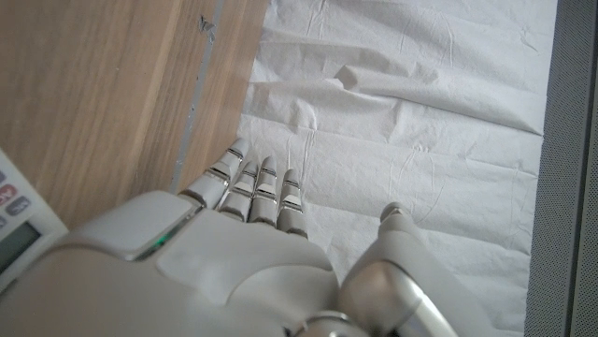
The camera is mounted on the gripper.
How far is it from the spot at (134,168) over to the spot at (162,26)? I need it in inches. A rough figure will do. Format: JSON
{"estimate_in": 4}
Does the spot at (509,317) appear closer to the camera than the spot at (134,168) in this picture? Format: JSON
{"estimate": false}
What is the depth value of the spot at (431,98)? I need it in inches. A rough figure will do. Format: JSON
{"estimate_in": 22}
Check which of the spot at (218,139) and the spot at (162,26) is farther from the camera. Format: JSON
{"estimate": "spot at (218,139)"}
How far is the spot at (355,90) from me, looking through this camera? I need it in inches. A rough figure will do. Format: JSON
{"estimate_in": 21}
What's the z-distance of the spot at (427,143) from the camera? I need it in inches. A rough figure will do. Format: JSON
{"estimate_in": 23}
